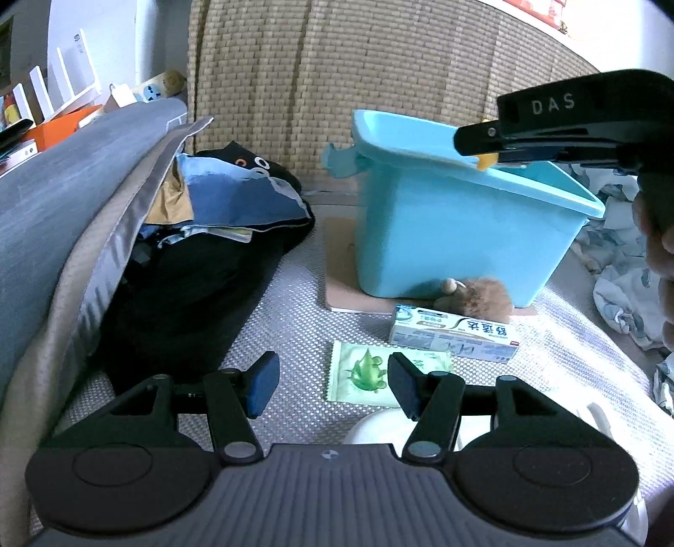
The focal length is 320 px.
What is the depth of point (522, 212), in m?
0.228
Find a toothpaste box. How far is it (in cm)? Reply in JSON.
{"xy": [455, 334], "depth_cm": 24.9}
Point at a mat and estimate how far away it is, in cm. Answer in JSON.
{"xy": [286, 312], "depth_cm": 28.4}
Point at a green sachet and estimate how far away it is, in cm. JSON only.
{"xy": [378, 372], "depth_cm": 23.7}
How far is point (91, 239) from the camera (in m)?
0.208
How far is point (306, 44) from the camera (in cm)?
38.7
